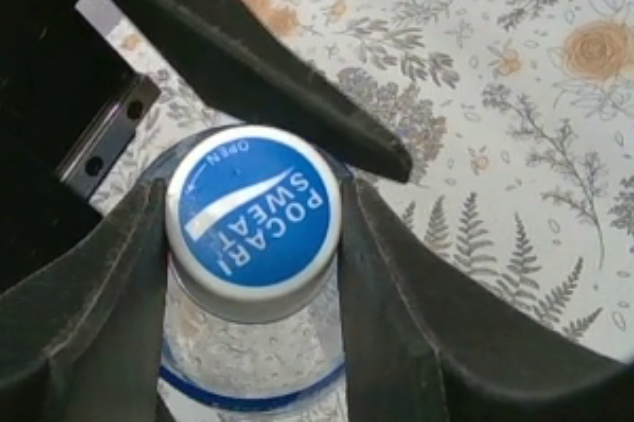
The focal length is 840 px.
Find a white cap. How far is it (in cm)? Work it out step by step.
Pixel: (255, 213)
Edge pixels: (253, 126), (253, 321)
Size in the image = 321 - 126 = 195 px
Physical size ≈ 3.2 cm
Depth = focal length · physical size / size in the image = 840 · 3.2 / 195 = 13.8 cm
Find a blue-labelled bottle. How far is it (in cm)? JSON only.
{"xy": [251, 308], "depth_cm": 13.6}
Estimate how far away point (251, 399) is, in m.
0.167
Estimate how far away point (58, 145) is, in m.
0.227
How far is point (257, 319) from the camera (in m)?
0.140
